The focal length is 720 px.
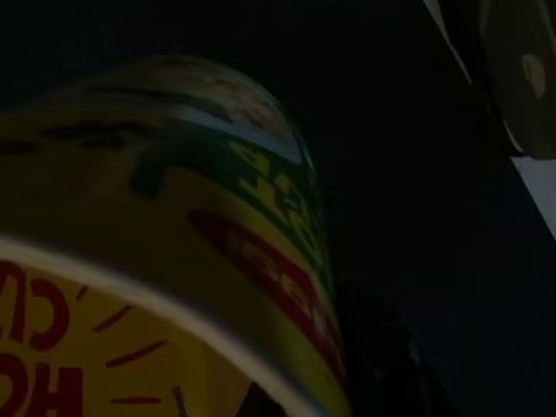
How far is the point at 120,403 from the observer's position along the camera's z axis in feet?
0.426

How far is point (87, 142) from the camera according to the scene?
0.075 m

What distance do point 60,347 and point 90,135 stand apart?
0.209ft

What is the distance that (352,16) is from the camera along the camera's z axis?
58.4 cm

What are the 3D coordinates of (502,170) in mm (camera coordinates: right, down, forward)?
(190, -32, 605)

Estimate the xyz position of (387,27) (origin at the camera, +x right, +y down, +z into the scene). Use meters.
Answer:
(0.089, -0.146, 0.585)

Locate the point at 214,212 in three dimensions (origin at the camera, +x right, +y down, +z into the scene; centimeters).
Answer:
(-0.6, 0.1, 7.2)

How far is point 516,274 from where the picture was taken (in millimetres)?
636

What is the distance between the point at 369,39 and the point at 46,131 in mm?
538

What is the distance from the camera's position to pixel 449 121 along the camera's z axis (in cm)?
60.2

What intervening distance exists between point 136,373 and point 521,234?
54.2 centimetres

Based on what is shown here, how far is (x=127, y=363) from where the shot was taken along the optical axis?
13.3 centimetres

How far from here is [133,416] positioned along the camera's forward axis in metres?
0.130

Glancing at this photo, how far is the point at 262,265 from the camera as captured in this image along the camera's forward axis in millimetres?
70

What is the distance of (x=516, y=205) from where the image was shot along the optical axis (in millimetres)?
612
